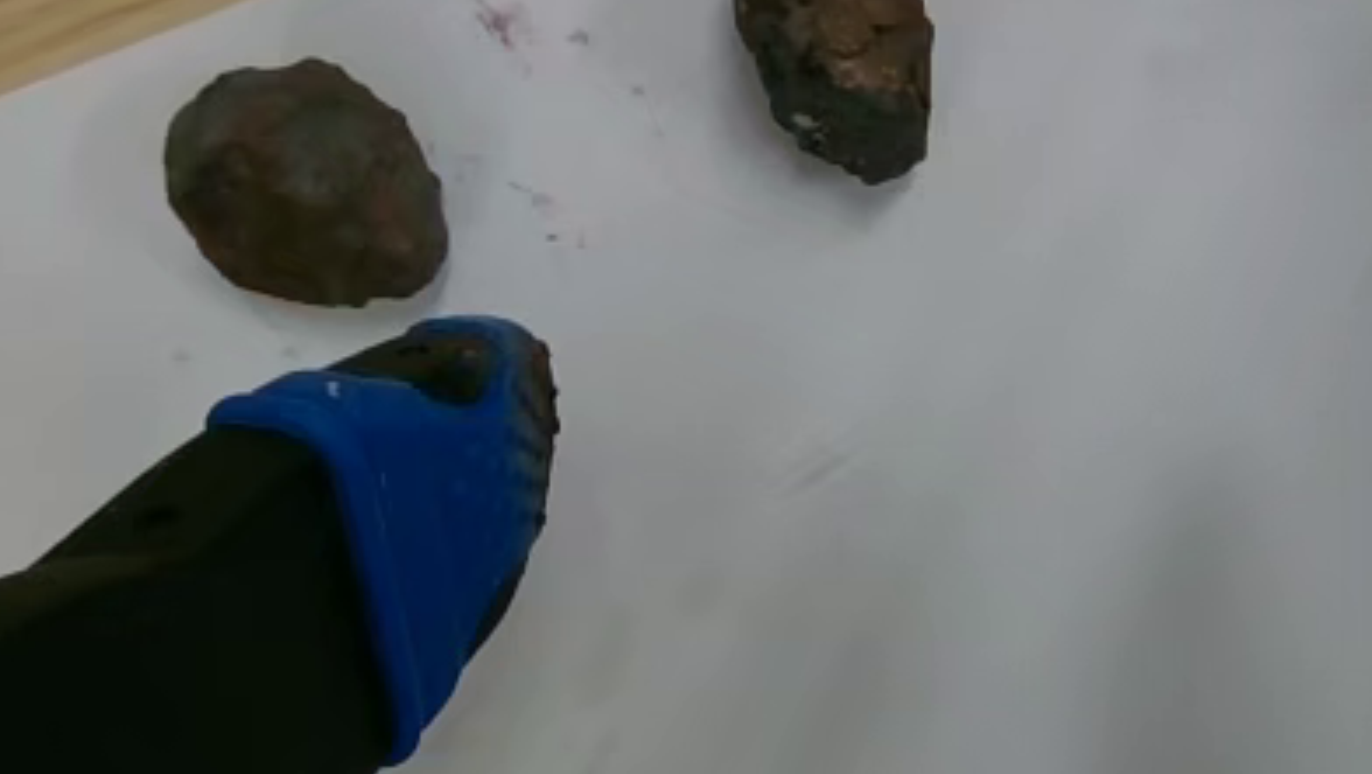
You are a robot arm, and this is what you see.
- Swinging the camera right or left would put the small dark-brown stone at <302, 187> farther from the centre of view. Which is it?
a: left b: right
- b
- When handing tools across in bottom-to-top image order, which of the white slab at <988, 772> or the small dark-brown stone at <302, 187> passes over first?
a: the white slab b: the small dark-brown stone
- a
- Dragging the small dark-brown stone at <302, 187> to the left in the image: toward the centre or away from the centre?
a: away from the centre b: toward the centre
- a
